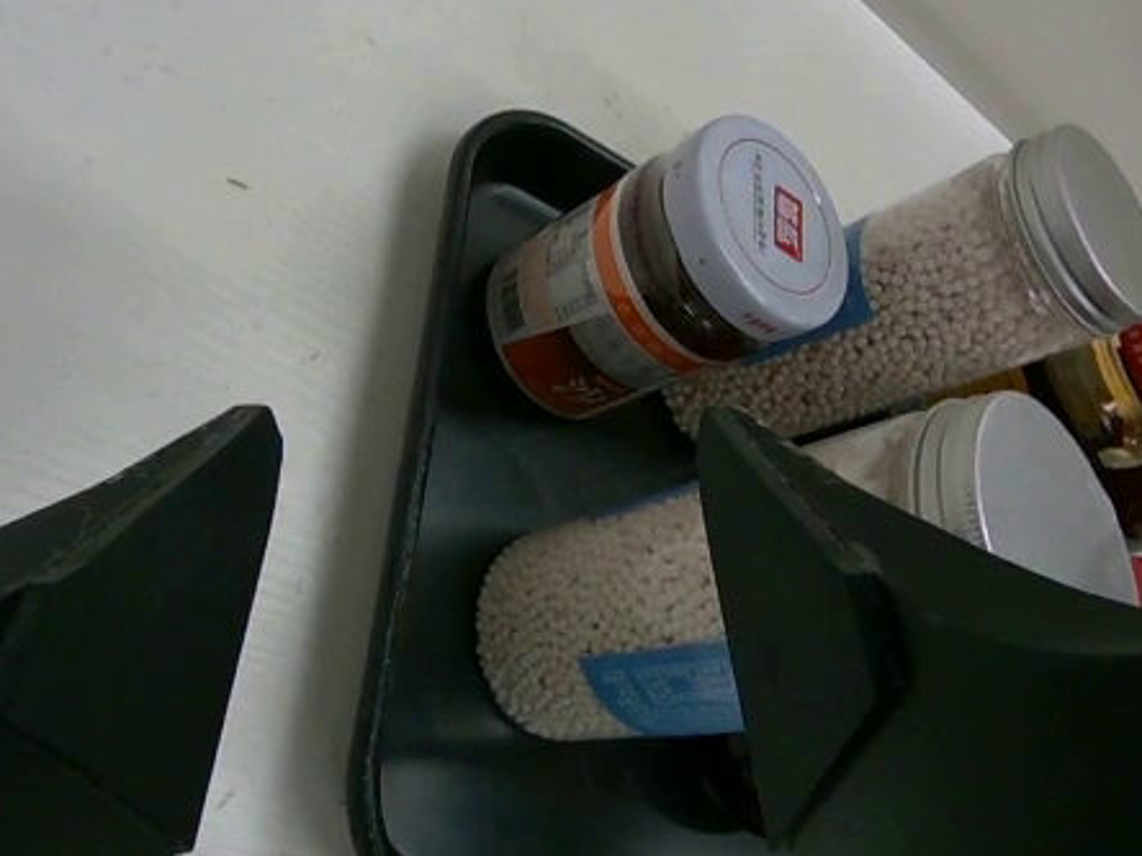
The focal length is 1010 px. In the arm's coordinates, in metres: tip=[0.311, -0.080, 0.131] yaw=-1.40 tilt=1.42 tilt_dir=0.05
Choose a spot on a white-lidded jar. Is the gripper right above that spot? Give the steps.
White-lidded jar: pixel (703, 266)
Spot straight below the gripper: (173, 581)
Error right in the image ≈ 0.085 m
Error up in the image ≈ 0.073 m
Image right, in the arm's axes = (cos(yaw), sin(yaw)) = (cos(-1.40), sin(-1.40)) = (0.170, -0.985)
Image up, in the arm's axes = (-sin(yaw), cos(yaw)) = (0.985, 0.170)
Move = error right × image right + error up × image up = 0.085 × (0.170, -0.985) + 0.073 × (0.985, 0.170) = (0.086, -0.071) m
Target = tip + move = (0.311, -0.080) + (0.086, -0.071) = (0.397, -0.151) m
Length of the move = √(0.086² + (-0.071)²) = 0.112 m
Lined up (within 0.02 m)? 0.112 ≥ 0.02, so no
